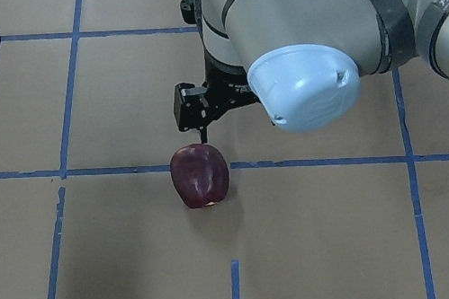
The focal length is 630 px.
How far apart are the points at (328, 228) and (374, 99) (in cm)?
21.2
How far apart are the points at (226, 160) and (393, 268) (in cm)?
26.1
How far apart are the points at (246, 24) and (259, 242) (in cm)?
40.5
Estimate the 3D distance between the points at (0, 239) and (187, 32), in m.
0.417
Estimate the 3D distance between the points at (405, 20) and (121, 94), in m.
0.550
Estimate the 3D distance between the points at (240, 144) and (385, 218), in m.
0.225
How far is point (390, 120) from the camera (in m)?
0.901
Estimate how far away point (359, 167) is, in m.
0.870
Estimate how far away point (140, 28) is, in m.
0.990
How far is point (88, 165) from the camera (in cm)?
89.7
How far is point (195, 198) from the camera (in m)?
0.812
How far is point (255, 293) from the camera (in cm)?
80.5
